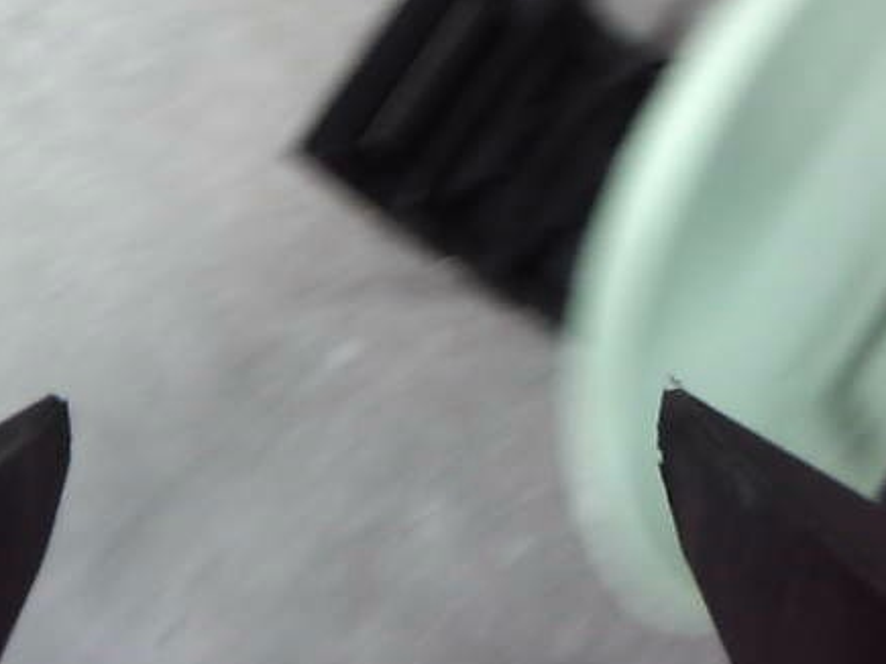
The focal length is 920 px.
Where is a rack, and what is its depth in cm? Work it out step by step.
Position in the image: (471, 125)
Opposite edges: (382, 29), (604, 180)
Apparent size = sqrt((604 - 382)^2 + (180 - 29)^2) = 268 px
True size ≈ 10.6 cm
Depth = focal length * true size / apparent size = 920 * 10.6 / 268 = 36.4 cm
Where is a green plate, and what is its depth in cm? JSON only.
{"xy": [797, 247], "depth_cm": 23.0}
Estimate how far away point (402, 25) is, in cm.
34.9
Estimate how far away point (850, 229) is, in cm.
24.5
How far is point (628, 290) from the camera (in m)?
0.17
